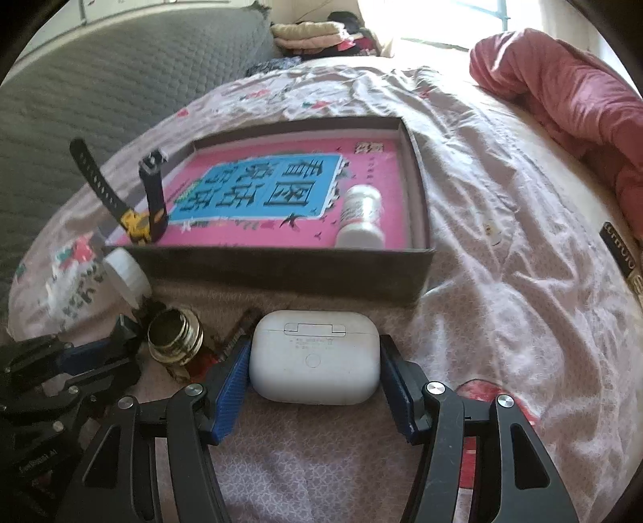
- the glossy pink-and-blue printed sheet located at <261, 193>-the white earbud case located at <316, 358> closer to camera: white earbud case
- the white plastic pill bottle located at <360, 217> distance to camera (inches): 5.0
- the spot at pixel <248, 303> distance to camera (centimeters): 14.6
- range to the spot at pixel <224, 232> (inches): 7.1
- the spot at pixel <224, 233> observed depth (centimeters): 18.0
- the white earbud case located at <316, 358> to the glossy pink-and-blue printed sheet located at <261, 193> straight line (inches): 6.3
